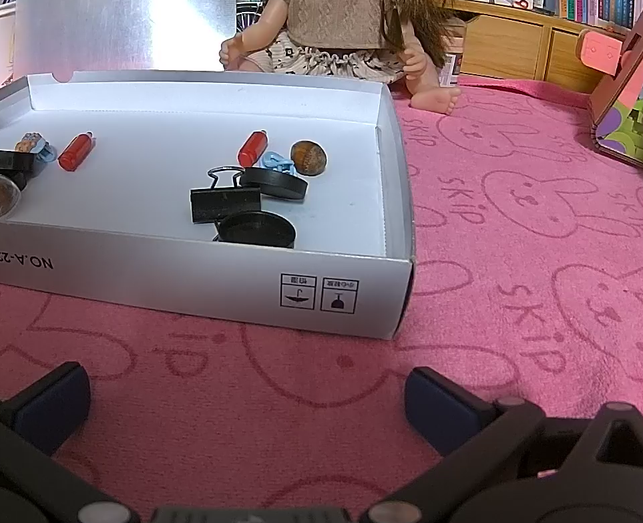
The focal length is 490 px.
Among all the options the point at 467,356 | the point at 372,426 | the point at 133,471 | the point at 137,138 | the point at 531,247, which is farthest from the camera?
the point at 137,138

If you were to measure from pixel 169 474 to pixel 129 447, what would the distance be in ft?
0.052

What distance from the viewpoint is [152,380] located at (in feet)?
0.516

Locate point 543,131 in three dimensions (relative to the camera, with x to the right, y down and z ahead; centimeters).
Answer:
(20.3, -11.3, 40.7)

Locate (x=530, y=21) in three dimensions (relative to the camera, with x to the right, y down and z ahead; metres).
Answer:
(0.242, -0.262, 0.475)

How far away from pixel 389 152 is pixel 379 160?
27mm

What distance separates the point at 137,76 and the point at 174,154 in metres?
0.114

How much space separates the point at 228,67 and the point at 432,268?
0.967 feet

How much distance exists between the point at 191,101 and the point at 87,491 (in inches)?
13.36

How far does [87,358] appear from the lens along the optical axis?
0.528ft

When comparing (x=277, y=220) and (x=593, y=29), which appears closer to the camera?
(x=277, y=220)

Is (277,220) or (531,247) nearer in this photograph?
(277,220)

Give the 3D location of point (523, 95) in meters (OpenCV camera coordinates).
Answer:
(0.226, -0.177, 0.494)

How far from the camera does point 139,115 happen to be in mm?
349

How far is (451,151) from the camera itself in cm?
34.0

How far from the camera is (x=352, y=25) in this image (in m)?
0.413

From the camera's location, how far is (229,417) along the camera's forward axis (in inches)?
5.91

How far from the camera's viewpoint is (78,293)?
0.182 metres

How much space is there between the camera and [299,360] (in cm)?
17.2

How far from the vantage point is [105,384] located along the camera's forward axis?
0.153 metres

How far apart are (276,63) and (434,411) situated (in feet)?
1.302

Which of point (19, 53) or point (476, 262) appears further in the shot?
point (19, 53)

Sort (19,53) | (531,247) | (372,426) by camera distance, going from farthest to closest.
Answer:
(19,53), (531,247), (372,426)
